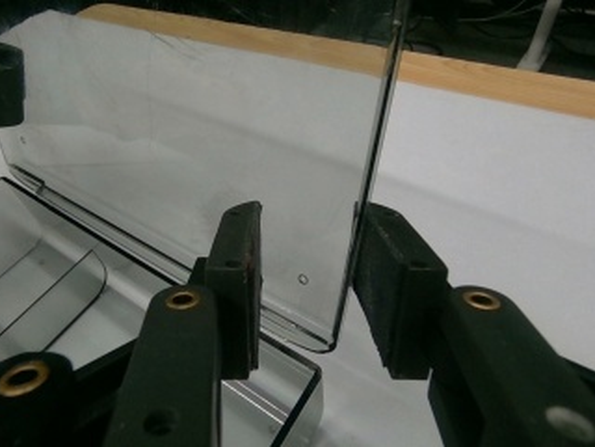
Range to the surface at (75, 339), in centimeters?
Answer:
17.6 cm
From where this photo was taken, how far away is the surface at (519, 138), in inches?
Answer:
9.1 in
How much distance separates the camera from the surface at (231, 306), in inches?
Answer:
2.9 in
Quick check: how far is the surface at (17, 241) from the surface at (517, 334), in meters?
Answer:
0.231 m
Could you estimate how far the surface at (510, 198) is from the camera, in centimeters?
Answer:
20.5 cm
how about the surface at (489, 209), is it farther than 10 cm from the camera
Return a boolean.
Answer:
True
